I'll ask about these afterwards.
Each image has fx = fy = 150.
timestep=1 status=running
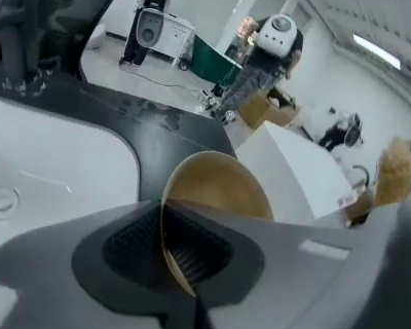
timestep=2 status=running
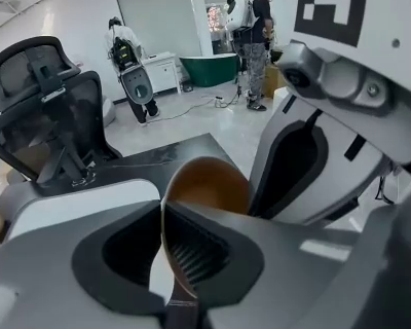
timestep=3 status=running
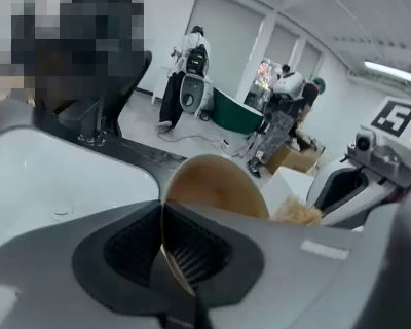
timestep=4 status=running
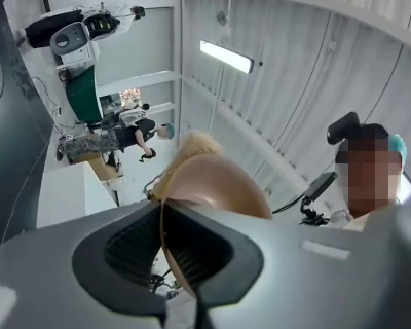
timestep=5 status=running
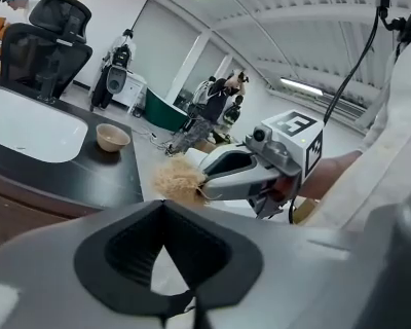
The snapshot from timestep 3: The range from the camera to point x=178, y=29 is 235.7 centimetres.
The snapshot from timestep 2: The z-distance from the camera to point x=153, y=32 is 229.7 centimetres.
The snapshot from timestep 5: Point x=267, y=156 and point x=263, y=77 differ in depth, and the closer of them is point x=267, y=156.
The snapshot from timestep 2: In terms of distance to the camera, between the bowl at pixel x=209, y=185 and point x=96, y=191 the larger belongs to point x=96, y=191.
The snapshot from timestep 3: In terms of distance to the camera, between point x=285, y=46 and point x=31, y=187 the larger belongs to point x=285, y=46.
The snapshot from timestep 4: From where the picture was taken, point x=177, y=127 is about 519.1 centimetres away.
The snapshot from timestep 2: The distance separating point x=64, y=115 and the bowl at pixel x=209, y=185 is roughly 59.5 centimetres.
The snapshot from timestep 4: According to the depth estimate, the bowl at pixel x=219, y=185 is 16.8 centimetres from the camera.
